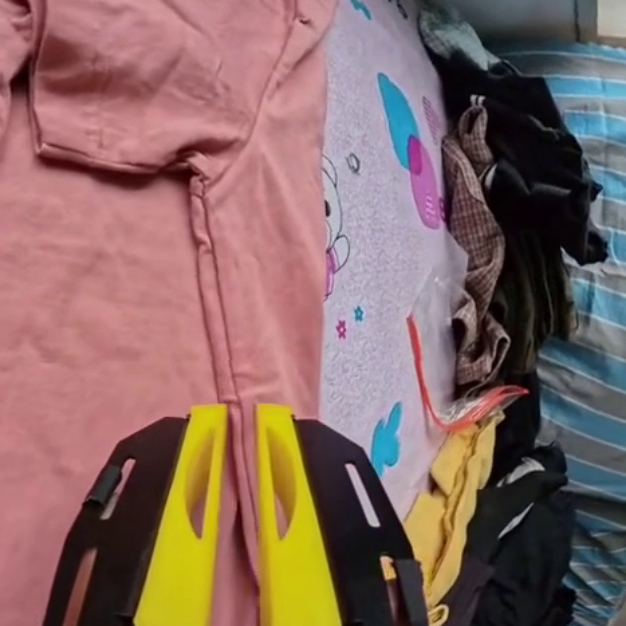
In terms of distance to the camera, between the surface at column 85, row 240 and the surface at column 388, row 318 the larger belongs to the surface at column 388, row 318.
Subtracting the depth of the surface at column 229, row 240 from that of the surface at column 436, row 554 gives 260 millimetres.
The camera's distance to the surface at column 384, row 99 is greater than its distance to the surface at column 185, row 583 by 384 millimetres.
From where the picture was taken, the surface at column 381, row 424 is about 375 millimetres away.
